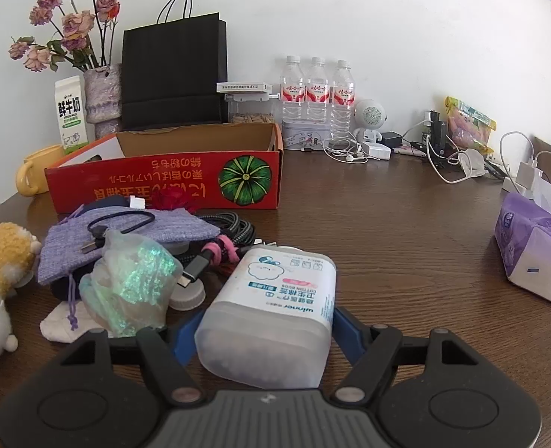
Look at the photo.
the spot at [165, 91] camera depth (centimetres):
56
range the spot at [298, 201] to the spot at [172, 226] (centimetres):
19
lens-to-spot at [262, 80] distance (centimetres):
66
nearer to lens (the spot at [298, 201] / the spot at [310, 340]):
spot at [310, 340]
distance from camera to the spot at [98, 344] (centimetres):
7
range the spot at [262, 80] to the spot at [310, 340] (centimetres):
70
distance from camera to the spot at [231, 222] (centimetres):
25
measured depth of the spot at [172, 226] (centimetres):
20
